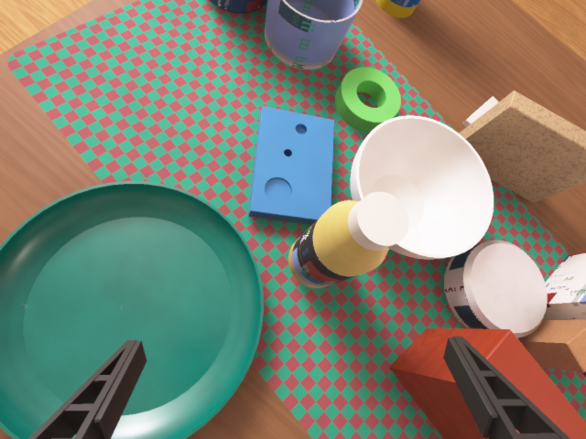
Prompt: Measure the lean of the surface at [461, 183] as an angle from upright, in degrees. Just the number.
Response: 27

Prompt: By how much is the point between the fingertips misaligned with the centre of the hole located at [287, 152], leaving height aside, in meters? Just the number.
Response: 0.16

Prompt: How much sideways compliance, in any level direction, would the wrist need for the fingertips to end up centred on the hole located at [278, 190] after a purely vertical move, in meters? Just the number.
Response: 0.12

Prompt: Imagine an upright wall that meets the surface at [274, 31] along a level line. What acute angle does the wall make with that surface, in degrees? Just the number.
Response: 3

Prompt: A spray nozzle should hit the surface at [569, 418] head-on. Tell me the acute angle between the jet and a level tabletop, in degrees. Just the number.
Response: 90

